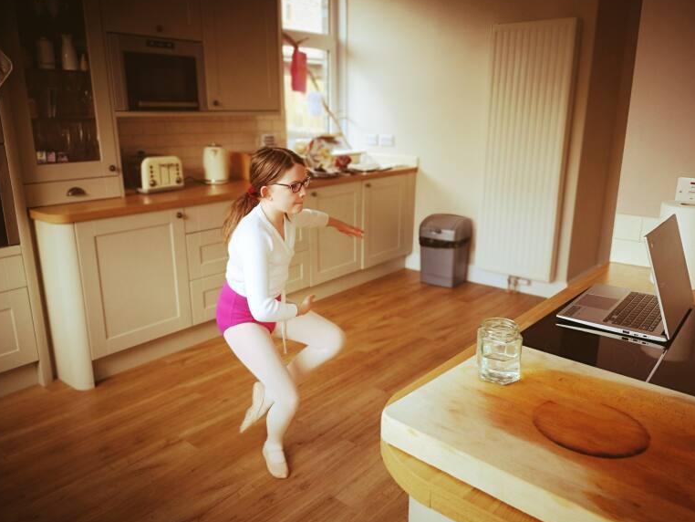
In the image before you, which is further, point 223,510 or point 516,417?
point 223,510

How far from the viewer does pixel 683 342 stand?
137 cm

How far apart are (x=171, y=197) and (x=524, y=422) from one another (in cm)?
252

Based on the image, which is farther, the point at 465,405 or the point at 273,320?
the point at 273,320

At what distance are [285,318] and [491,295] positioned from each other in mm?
2791

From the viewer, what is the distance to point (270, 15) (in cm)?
374

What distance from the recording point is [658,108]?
1.94 metres

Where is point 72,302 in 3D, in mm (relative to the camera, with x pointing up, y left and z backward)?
(-198, 1313, -2710)

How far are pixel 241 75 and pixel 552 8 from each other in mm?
2130

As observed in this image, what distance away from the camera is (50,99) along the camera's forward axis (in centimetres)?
277

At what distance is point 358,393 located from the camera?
2793 mm

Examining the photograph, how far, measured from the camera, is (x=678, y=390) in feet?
3.72

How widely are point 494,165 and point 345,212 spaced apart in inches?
45.7

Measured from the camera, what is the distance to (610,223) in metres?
4.53

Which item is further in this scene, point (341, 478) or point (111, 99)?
point (111, 99)

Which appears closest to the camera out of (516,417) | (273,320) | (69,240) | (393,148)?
(516,417)

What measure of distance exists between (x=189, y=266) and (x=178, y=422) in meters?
0.91

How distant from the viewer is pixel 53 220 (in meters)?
2.60

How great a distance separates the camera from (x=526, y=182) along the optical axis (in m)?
4.05

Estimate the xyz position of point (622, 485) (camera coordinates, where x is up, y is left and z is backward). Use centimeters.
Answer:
(-34, -41, -84)

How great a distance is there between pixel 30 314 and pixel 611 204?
4.13m

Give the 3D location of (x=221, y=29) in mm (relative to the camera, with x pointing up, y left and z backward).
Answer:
(1416, 773, -3466)

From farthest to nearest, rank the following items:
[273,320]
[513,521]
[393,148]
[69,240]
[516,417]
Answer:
[393,148] → [69,240] → [273,320] → [516,417] → [513,521]
